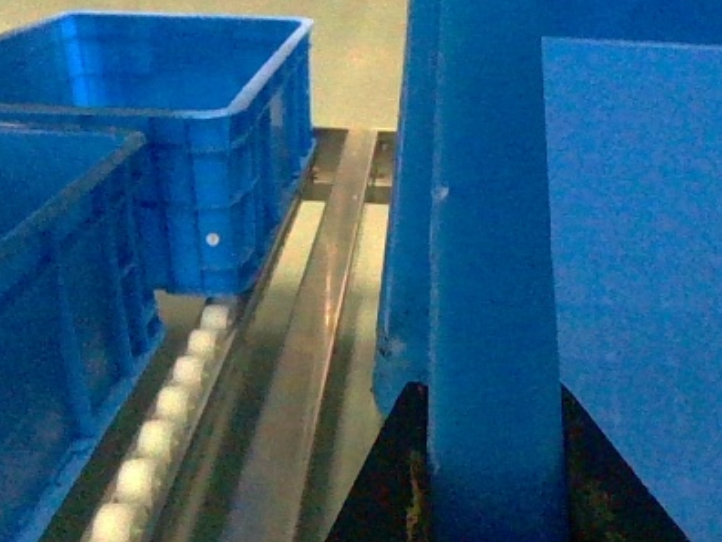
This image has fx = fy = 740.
Q1. Which is the far one, the point at (x=538, y=314) or the roller lane located at (x=146, y=462)?
A1. The roller lane located at (x=146, y=462).

Q2. Which is the far one, the point at (x=113, y=221) or the point at (x=567, y=119)?
A2. The point at (x=113, y=221).

Q3. Which is the far one, the point at (x=597, y=123) or the point at (x=504, y=196)?
A3. The point at (x=597, y=123).

Q4. Which is the far one, the point at (x=64, y=50) or the point at (x=648, y=453)?
A4. The point at (x=64, y=50).

Q5. Say how far the point at (x=538, y=314) is from the roller lane located at (x=146, y=462). Measure in mm.
A5. Approx. 438 millimeters.

Q6. Give the 3D distance separating the point at (x=648, y=453) and the point at (x=597, y=123). Measure in mm.
A6. Approx. 124 millimeters.

